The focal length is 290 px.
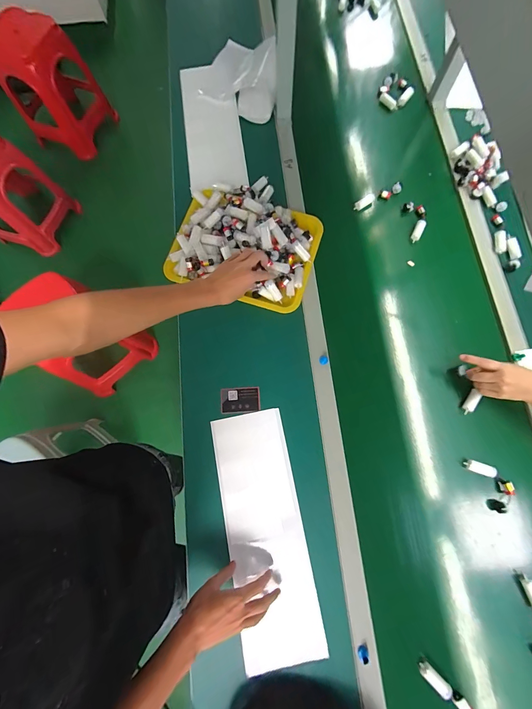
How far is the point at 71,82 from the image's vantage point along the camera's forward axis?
5.747 feet

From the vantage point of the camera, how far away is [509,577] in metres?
0.581

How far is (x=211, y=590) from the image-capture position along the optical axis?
47.8cm

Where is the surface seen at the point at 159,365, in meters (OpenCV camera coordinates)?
(-0.528, 0.055, 1.456)

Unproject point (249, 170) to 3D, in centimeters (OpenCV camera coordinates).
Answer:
(-4.8, -53.9, 85.8)

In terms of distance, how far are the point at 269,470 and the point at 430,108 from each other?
43.69 inches

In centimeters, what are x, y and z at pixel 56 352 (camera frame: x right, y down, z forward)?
(-23.4, -0.3, 32.8)

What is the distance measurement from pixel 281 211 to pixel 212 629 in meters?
0.812

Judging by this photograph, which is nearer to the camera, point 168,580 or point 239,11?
point 168,580

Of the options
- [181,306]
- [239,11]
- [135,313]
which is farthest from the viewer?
[239,11]

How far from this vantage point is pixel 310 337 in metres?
0.659

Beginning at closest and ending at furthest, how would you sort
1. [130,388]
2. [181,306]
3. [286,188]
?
[181,306]
[286,188]
[130,388]

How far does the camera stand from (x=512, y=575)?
0.578 meters

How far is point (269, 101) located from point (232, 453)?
0.944 metres

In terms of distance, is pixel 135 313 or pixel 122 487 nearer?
pixel 122 487

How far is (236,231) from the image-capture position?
0.647 metres

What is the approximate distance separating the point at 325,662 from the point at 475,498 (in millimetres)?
429

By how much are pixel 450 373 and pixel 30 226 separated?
2.010 m

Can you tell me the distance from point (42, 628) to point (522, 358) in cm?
86.9

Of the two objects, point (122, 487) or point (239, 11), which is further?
point (239, 11)

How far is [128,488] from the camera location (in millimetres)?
403

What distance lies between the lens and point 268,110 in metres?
0.832

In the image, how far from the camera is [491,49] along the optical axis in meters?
0.934
